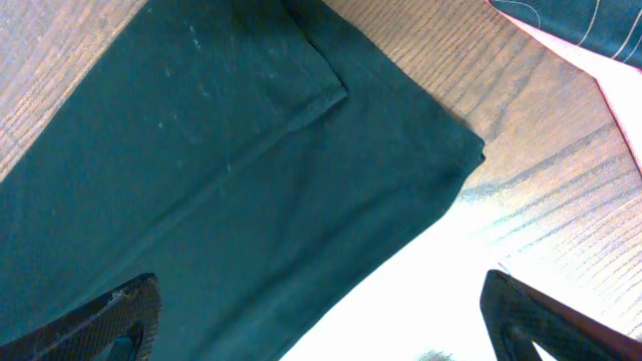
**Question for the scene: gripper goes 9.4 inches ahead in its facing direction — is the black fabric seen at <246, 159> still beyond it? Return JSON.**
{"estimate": false}

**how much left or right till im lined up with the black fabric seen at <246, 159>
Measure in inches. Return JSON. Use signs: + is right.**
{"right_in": -2.4}

